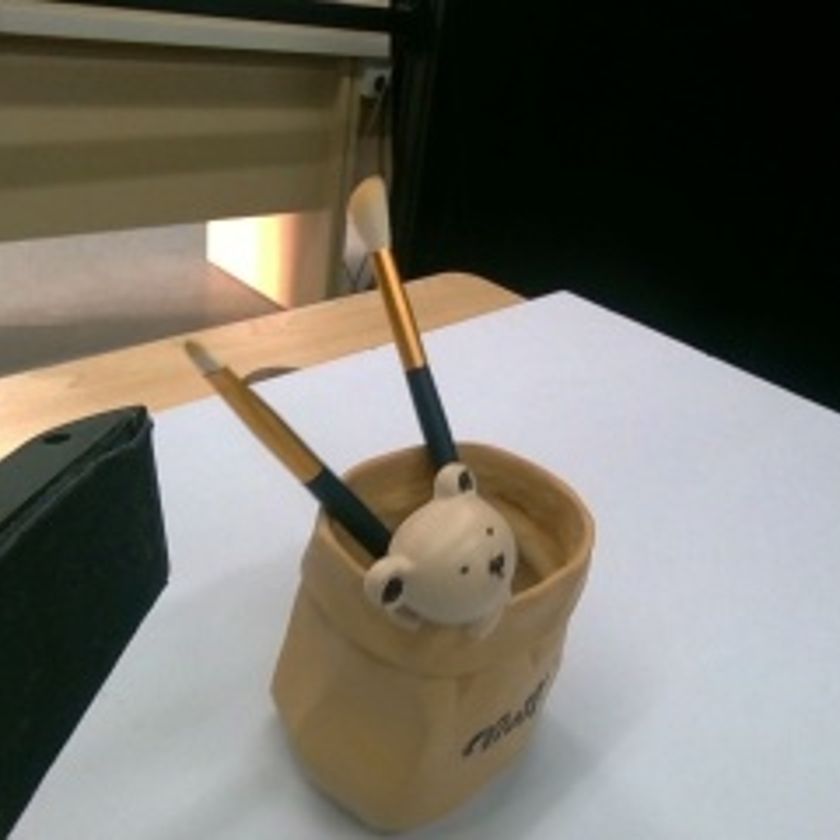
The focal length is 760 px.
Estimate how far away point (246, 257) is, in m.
2.219
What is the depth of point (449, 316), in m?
0.544
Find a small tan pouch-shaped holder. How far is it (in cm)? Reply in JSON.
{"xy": [411, 705], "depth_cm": 17.9}
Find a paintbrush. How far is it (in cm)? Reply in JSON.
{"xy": [264, 425], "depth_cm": 17.4}
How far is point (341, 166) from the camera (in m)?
1.809
